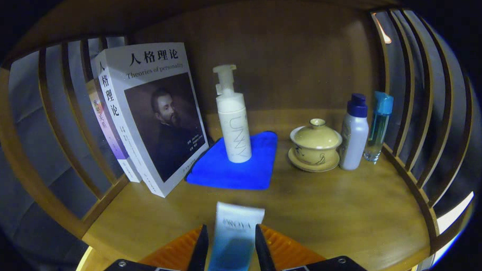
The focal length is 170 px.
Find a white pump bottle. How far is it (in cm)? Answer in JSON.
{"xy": [230, 99], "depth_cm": 23.9}
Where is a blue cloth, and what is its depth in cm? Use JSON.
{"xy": [216, 172], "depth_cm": 27.3}
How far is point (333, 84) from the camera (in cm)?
26.7
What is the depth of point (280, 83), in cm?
29.7
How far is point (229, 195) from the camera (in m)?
0.251
